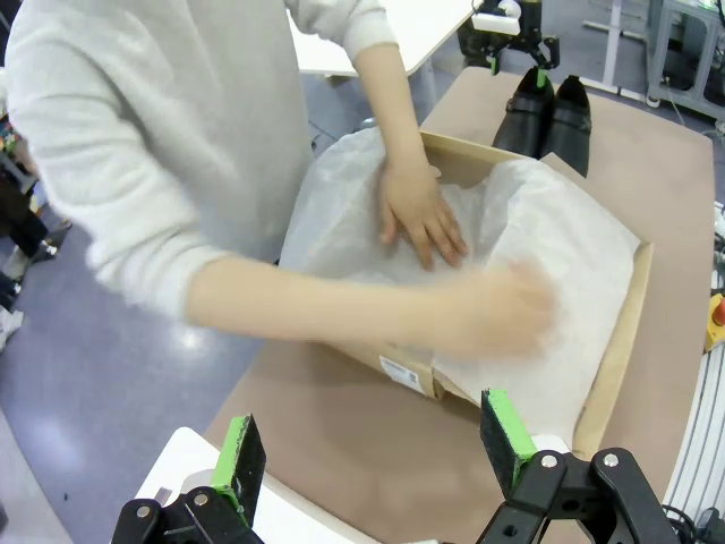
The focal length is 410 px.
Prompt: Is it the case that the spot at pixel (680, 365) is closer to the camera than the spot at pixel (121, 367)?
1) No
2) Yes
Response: 2

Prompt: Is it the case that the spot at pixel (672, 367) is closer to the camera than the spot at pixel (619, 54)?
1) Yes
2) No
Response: 1

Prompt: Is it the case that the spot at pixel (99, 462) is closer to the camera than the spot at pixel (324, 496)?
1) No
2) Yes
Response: 1

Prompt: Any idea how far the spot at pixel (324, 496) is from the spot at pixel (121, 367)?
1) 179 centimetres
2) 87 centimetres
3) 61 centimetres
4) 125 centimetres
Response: 1

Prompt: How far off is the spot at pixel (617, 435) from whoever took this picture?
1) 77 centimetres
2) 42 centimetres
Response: 2

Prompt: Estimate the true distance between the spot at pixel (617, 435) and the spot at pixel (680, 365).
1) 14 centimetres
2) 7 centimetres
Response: 1

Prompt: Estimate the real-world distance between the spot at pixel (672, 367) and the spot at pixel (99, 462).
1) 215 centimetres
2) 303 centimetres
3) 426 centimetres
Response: 1

